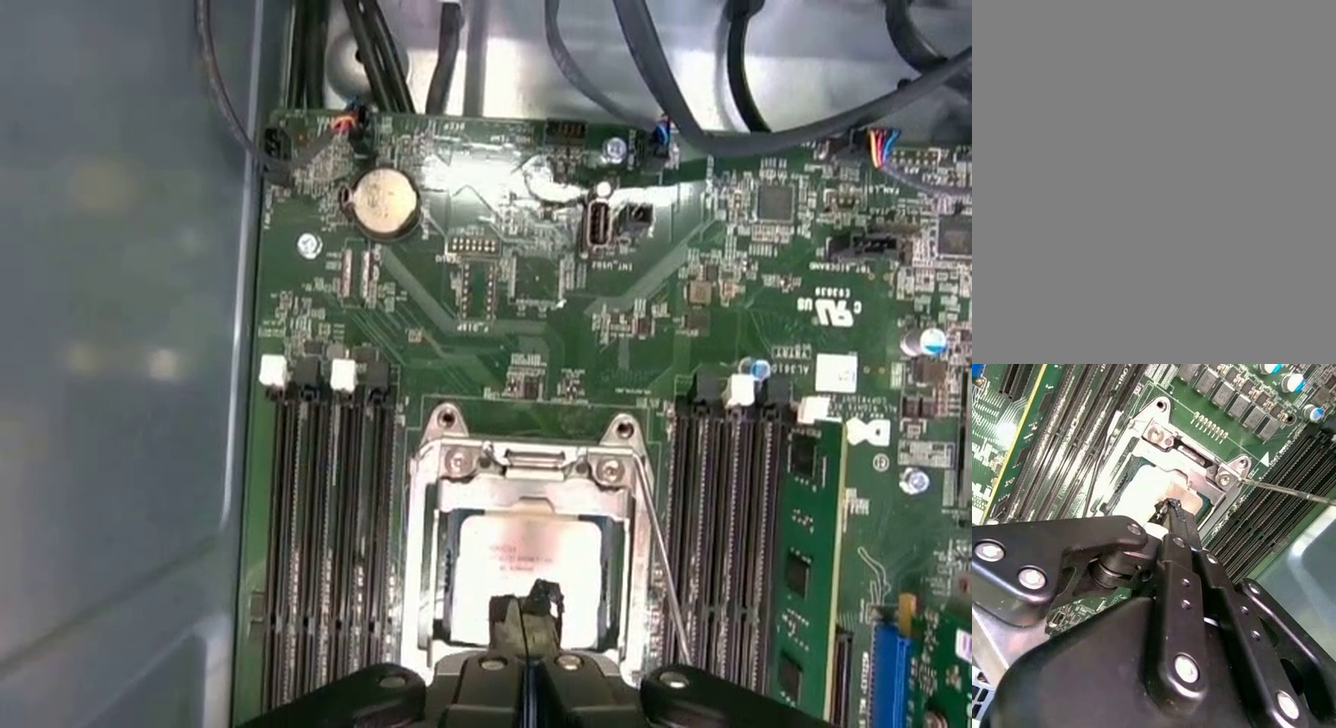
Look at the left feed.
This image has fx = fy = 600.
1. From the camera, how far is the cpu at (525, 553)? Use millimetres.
183 millimetres.
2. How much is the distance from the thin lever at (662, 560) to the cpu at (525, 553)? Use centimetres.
About 4.4 centimetres, straight-line.
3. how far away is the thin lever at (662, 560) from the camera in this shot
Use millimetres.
Maybe 189 millimetres.
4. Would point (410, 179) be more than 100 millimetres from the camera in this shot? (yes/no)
Yes
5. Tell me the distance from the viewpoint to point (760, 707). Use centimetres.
Close to 9.6 centimetres.
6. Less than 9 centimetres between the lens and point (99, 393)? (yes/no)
No
